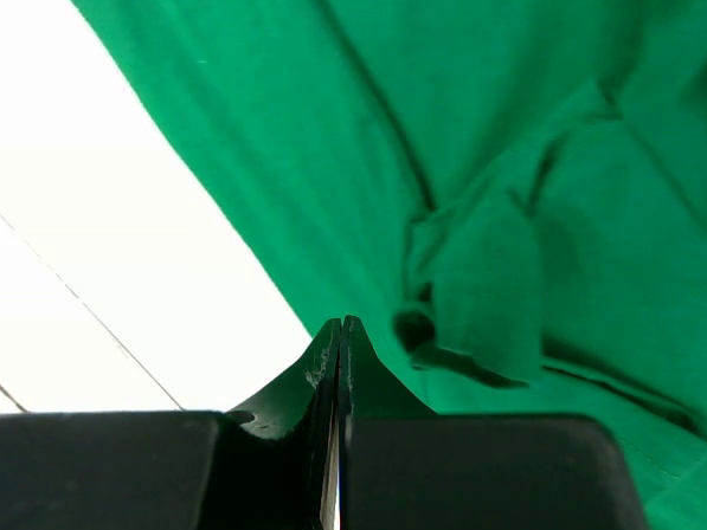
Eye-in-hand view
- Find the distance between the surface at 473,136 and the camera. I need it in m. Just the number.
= 0.131
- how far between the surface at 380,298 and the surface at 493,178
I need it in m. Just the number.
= 0.067
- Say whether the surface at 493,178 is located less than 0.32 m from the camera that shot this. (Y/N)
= Y
